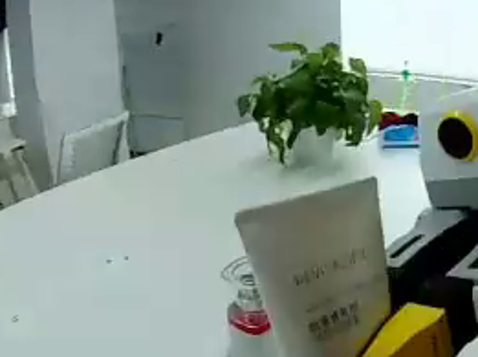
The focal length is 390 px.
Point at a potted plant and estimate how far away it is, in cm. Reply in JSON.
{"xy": [317, 99], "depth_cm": 94.0}
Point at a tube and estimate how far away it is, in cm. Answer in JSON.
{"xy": [314, 246], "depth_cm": 13.5}
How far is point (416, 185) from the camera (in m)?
0.895
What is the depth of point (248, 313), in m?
0.299
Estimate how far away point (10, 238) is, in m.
0.741
